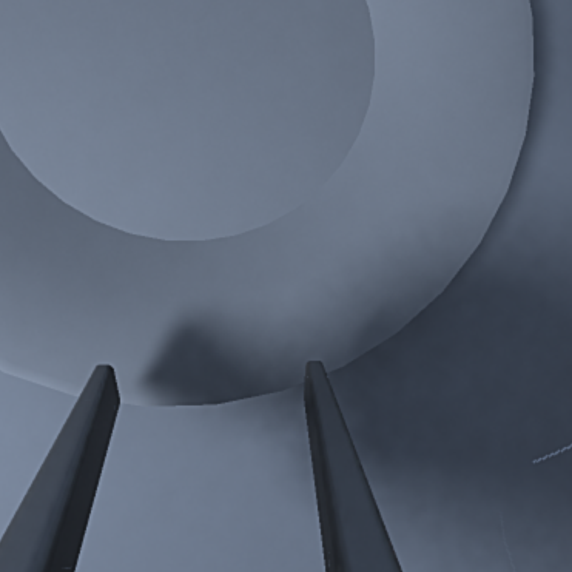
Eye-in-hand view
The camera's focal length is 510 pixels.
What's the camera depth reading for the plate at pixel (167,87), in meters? That's 0.146 metres.
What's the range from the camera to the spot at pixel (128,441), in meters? Around 0.150 metres.
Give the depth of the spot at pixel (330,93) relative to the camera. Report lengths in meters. That's 0.156 metres.
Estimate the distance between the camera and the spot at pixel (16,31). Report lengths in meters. About 0.137 metres from the camera.
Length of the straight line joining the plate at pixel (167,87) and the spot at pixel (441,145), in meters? Around 0.084 metres, point to point.
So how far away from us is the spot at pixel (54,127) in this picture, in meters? Somewhere near 0.139 metres.
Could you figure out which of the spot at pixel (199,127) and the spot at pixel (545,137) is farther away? That would be the spot at pixel (545,137).
